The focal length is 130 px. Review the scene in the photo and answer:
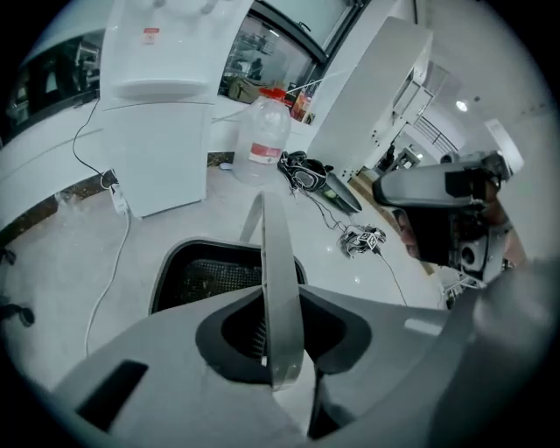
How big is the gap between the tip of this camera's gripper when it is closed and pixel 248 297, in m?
0.040

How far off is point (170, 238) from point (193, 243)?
11.54 inches

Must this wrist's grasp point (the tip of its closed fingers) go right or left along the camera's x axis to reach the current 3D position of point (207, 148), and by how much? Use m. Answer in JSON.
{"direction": "left", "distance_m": 0.248}

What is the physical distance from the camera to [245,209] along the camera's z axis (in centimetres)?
63.0

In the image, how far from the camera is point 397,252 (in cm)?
105.2

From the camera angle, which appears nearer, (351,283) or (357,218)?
(351,283)

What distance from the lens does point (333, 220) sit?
34.74 inches

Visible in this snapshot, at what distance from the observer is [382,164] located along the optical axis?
4.101 meters

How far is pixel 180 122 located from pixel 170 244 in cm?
39.6

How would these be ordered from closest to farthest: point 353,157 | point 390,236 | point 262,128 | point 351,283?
point 262,128 < point 351,283 < point 353,157 < point 390,236

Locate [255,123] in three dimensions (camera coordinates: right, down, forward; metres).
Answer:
(-0.106, -0.440, 0.510)

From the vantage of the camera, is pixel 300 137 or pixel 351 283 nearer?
pixel 351 283

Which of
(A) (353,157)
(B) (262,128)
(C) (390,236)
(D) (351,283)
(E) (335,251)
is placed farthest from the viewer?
(C) (390,236)

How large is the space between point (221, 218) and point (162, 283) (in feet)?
1.325

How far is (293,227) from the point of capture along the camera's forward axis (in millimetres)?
680

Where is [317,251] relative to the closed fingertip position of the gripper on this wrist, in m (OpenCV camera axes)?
(0.181, 0.097, 0.530)

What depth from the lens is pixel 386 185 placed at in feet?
0.281

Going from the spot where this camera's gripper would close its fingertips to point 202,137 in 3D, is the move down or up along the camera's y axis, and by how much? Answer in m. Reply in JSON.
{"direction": "up", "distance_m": 0.315}

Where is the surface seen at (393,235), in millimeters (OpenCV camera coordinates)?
(1324, 166, 1255)

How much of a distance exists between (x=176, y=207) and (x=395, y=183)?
0.665 meters

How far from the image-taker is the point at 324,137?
1085 mm

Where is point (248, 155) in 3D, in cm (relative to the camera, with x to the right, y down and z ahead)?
(-16.2, -34.3, 63.1)

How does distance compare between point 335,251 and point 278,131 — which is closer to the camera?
point 278,131

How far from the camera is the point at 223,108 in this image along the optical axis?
0.513m

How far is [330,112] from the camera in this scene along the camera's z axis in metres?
0.948

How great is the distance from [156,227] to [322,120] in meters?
1.441

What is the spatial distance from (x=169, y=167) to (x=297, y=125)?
1.008m
